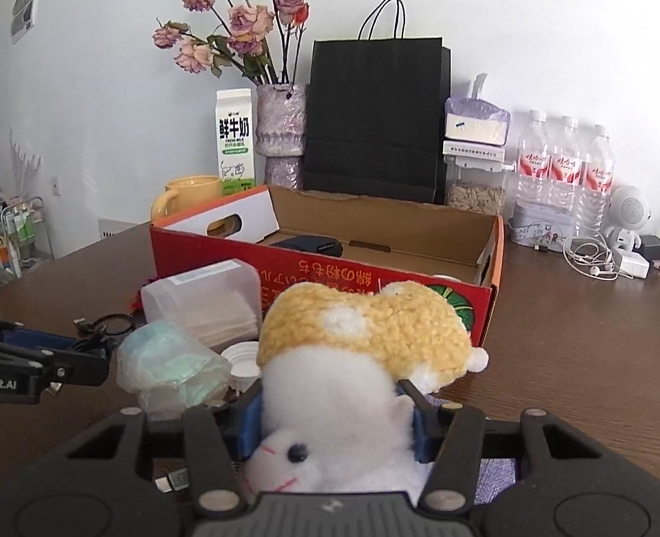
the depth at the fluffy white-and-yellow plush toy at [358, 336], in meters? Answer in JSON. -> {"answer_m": 0.139}
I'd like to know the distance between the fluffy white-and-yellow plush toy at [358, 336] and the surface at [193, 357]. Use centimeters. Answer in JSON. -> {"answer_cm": 10.6}
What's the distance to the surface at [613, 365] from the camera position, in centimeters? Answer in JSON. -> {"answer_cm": 26.6}
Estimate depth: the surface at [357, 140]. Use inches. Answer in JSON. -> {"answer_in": 25.9}
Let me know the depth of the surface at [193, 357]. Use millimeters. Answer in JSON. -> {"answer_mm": 197}
